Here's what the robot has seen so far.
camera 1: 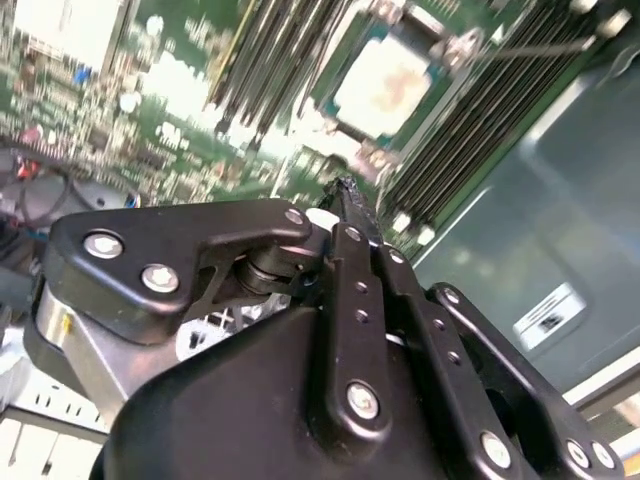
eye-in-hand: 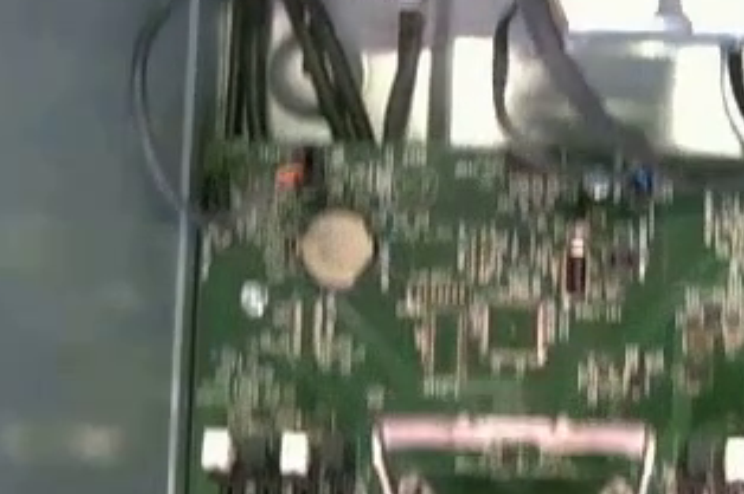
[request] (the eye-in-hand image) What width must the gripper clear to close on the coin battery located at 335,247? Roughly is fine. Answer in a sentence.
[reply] The coin battery located at 335,247 has a width of 2cm.
